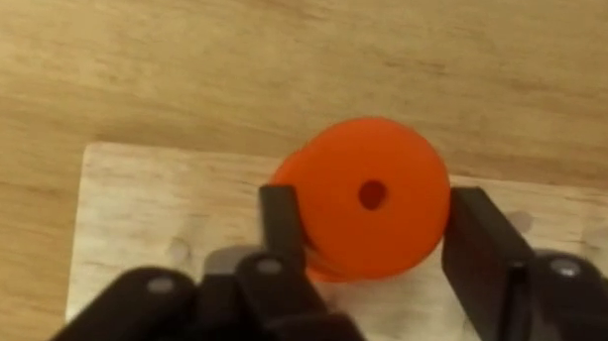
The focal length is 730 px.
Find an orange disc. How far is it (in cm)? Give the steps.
Location: (366, 173)
Opposite edges: (336, 124), (400, 272)
Size in pixels = sqrt((400 - 336)^2 + (272 - 124)^2) = 161 px
True size ≈ 3.6 cm
Distance = focal length * true size / size in pixels = 730 * 3.6 / 161 = 16.3 cm
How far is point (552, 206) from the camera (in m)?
0.21
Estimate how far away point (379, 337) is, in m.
0.20
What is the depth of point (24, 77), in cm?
20.5
